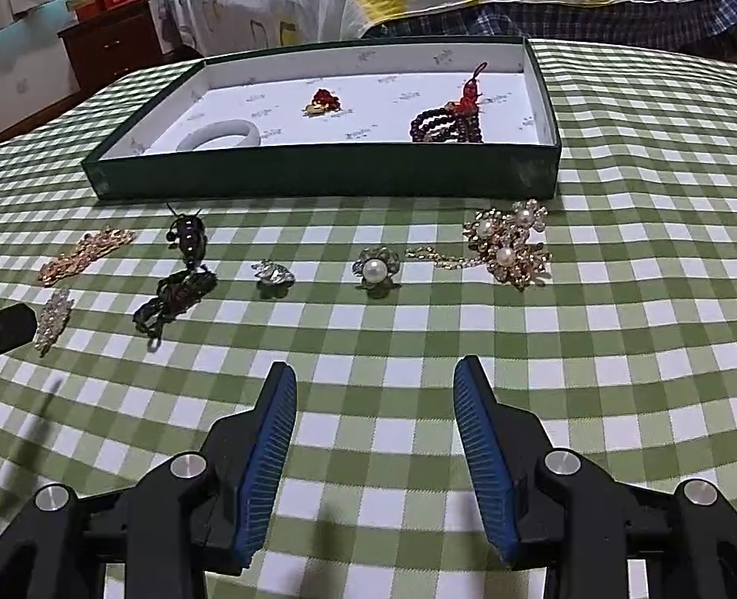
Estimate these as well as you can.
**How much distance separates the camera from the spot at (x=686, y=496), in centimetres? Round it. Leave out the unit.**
6

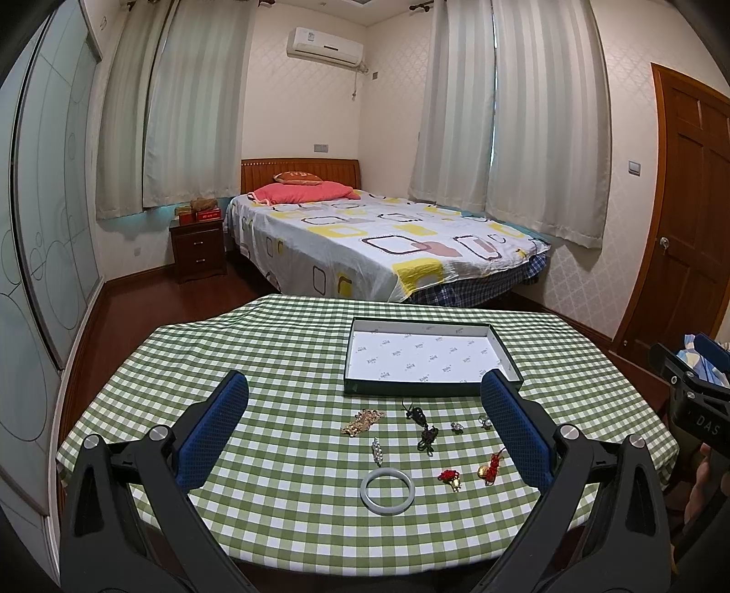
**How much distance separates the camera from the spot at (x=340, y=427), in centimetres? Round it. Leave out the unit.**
39

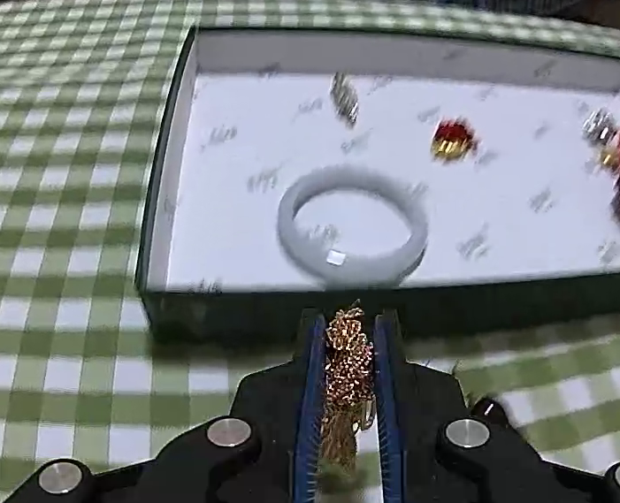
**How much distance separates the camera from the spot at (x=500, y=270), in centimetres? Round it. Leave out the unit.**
24

